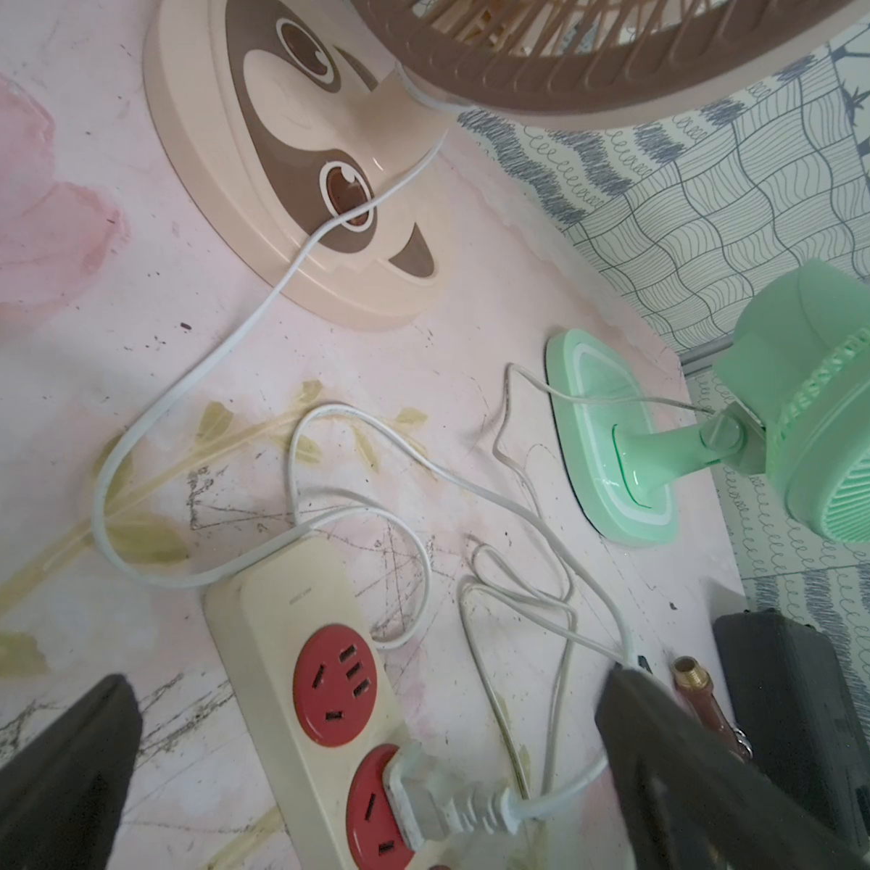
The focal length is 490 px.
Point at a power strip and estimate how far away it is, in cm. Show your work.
Pixel: (310, 702)
Edges: (255, 747), (393, 693)
Span in pixels = sqrt((393 - 255)^2 + (747 - 693)^2) = 148 px
Physical span: about 5.3 cm
Depth = focal length * physical span / span in pixels = 490 * 5.3 / 148 = 17.5 cm
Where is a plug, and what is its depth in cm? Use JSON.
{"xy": [441, 805], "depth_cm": 16.2}
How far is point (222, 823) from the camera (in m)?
0.17
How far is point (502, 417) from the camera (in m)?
0.37
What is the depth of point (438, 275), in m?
0.33
